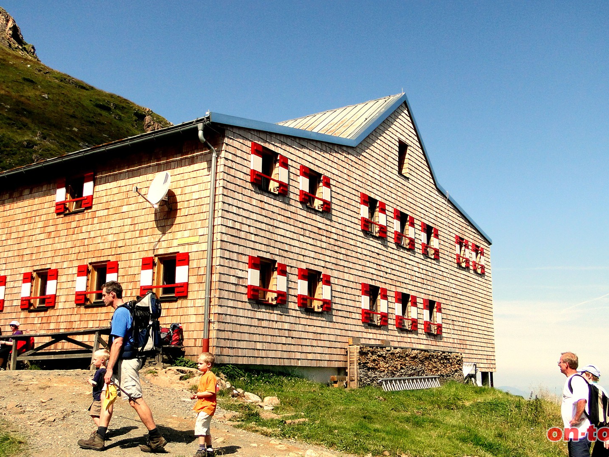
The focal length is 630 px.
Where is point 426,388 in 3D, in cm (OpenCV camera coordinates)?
(432, 564, 2241)

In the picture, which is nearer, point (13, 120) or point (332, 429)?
point (332, 429)

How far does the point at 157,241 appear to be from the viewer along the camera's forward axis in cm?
1625

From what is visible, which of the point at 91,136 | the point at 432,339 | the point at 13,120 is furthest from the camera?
the point at 91,136

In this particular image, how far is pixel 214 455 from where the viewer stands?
26.4 feet

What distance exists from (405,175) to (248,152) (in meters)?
10.6

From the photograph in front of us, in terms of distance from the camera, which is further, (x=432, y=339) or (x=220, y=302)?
(x=432, y=339)

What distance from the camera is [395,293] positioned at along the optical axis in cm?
2303

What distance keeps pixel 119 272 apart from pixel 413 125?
50.3 feet

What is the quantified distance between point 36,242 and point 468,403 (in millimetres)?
13730

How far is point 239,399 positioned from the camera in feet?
41.6

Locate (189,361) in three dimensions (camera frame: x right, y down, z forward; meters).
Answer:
(-2.65, 3.07, 14.46)

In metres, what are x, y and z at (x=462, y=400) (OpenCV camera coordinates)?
(4.75, 5.15, 19.08)

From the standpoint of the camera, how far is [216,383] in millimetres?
8211

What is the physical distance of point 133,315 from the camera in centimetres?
813

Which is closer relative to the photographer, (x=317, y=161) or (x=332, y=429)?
(x=332, y=429)

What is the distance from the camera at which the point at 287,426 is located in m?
10.6

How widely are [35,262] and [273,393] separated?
936cm

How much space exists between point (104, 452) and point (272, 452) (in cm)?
231

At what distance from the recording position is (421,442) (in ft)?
35.8

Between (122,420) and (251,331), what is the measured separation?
20.8 feet

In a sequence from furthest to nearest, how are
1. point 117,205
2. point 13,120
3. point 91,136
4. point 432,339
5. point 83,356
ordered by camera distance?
point 91,136 → point 13,120 → point 432,339 → point 117,205 → point 83,356

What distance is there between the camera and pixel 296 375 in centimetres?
1731
